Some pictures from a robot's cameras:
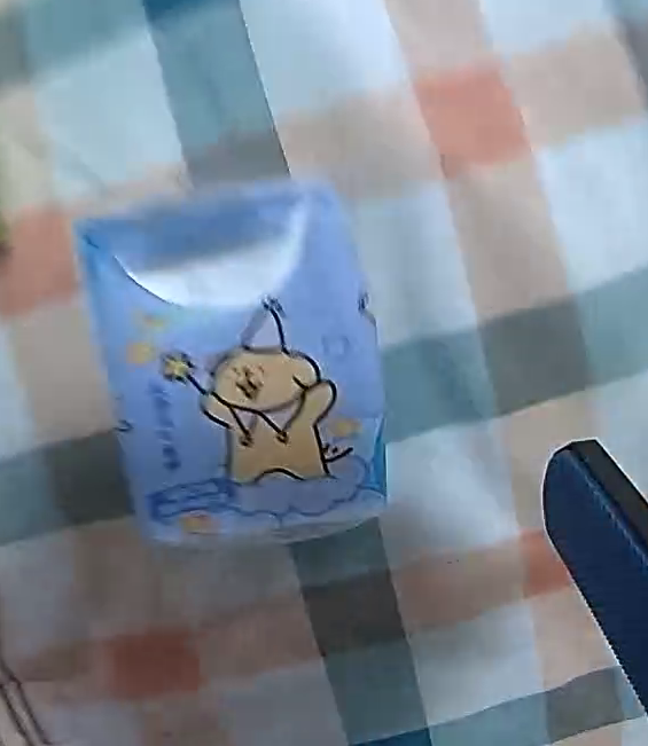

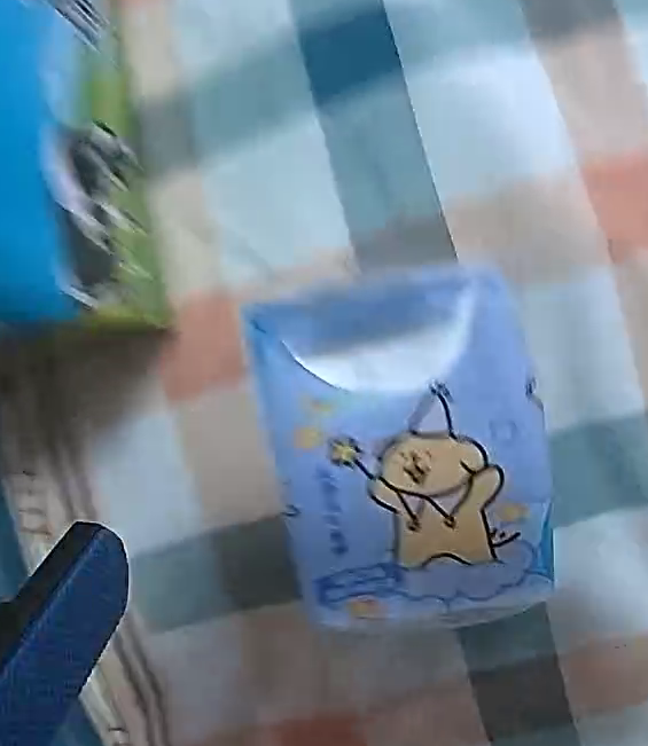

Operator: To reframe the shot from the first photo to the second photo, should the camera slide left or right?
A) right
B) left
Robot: B
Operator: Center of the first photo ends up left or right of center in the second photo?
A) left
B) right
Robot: B
